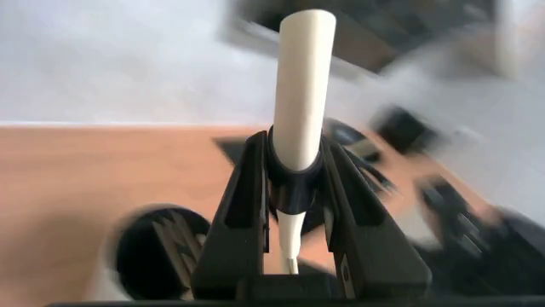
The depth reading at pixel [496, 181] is 54 in.
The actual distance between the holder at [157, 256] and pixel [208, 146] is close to 23 in.
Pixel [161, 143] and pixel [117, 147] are 5 in apart.
